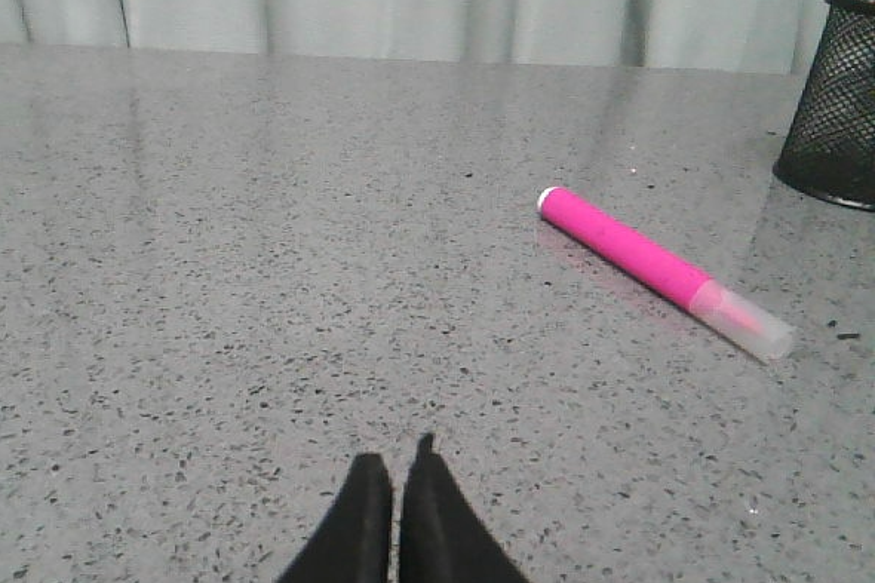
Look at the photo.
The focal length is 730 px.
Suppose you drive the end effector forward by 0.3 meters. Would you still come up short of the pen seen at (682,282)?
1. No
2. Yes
1
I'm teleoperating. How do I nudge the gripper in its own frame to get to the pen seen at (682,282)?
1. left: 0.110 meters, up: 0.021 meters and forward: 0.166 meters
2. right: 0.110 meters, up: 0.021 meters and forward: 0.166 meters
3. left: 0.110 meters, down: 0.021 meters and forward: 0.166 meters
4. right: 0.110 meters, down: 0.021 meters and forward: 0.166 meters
4
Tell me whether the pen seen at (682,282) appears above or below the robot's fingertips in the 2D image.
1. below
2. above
2
